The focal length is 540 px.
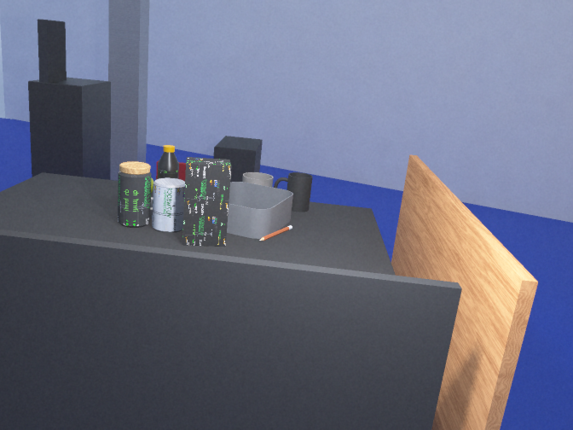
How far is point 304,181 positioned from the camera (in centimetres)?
144.2

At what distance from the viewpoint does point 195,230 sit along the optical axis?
114.1 centimetres

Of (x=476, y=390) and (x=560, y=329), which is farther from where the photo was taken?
(x=560, y=329)

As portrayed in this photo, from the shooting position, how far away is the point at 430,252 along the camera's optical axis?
1.188 metres

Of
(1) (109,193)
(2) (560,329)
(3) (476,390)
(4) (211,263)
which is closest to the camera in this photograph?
(4) (211,263)

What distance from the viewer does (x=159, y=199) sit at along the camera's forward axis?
118.4 cm

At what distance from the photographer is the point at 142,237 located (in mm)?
1164

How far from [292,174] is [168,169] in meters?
0.334

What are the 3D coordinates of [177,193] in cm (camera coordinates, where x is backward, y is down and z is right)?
(-118.5, -4.8, -23.9)

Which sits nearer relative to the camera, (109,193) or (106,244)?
(106,244)

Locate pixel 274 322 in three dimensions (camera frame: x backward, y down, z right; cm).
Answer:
(-74.5, 14.7, -1.6)

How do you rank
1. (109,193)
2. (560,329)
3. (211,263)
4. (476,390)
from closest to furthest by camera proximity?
(211,263), (476,390), (109,193), (560,329)

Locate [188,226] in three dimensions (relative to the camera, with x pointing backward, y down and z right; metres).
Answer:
(-1.135, 0.024, -0.208)

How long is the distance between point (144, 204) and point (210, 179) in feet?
0.638

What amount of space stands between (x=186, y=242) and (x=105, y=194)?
42.2cm

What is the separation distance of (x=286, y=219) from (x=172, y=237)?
11.77 inches

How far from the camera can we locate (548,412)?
1.776 metres

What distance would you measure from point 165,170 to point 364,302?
81.5 cm

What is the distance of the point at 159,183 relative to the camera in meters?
1.180

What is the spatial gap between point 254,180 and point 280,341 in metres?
0.753

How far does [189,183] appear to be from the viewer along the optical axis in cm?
110.7

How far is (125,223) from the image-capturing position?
1208 mm
